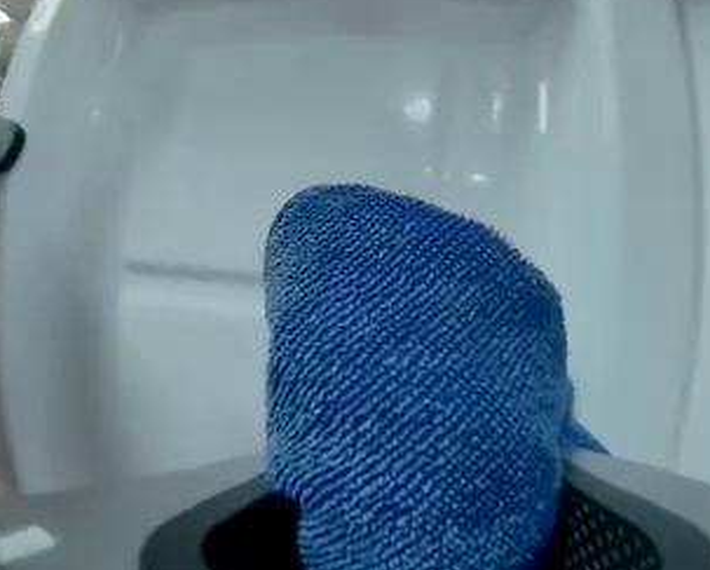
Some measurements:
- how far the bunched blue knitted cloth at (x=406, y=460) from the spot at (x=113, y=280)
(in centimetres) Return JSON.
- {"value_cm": 20}
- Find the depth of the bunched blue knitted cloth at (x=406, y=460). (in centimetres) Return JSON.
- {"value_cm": 6}
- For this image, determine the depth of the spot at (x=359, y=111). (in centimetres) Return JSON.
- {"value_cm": 15}
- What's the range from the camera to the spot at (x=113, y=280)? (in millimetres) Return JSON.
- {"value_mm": 192}
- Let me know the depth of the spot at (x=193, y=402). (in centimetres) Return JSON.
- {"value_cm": 19}
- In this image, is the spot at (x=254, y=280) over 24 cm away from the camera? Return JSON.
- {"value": false}
